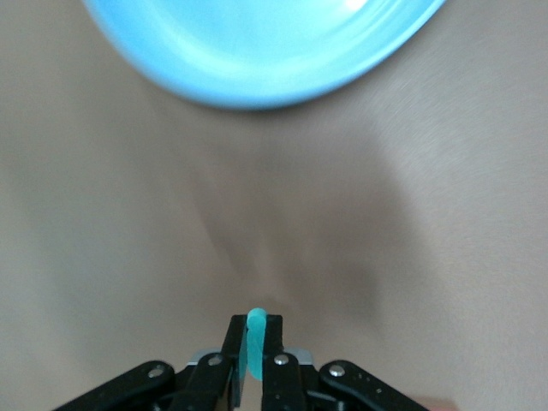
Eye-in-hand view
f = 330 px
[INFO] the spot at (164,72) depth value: 6.2 inches
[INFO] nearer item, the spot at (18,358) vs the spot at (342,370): The spot at (342,370)
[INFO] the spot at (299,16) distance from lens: 6.2 inches
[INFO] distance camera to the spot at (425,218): 6.7 inches
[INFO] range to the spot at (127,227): 8.2 inches
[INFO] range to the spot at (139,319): 8.6 inches
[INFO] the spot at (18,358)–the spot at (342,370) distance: 10.4 inches
